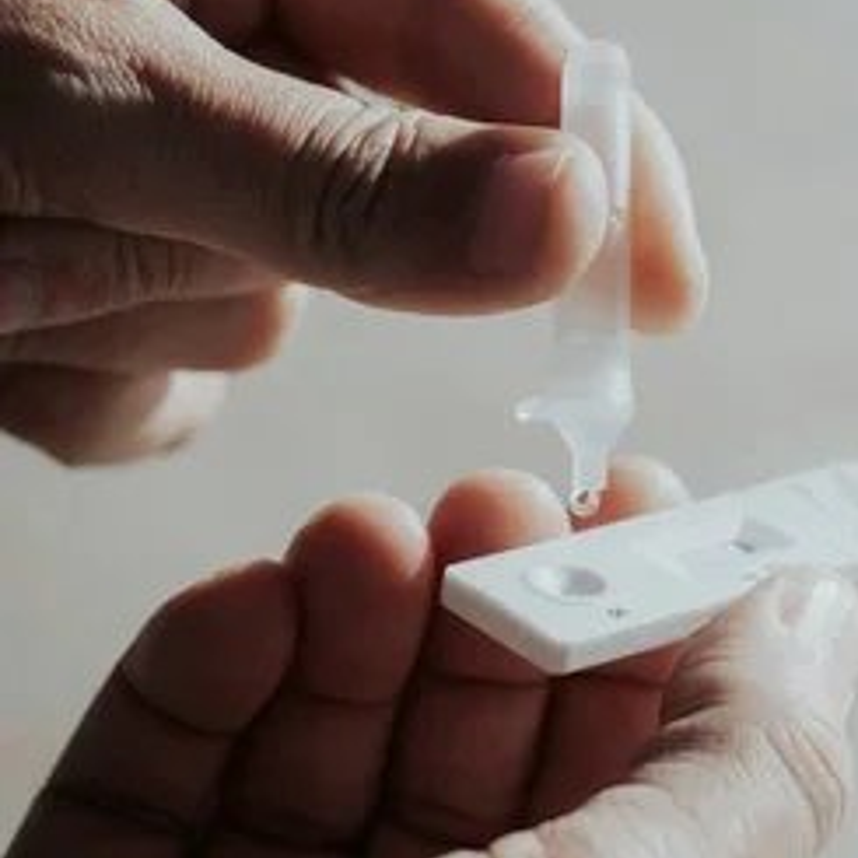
### How long is it, the plastic dropper in inches? Reply in plain English.
Maybe 2.2 inches.

### What's the spatial distance between the plastic dropper at (597, 288) and the white plastic test cassette at (691, 565) in inches? Reply in plain English.
Estimated: 1.4 inches.

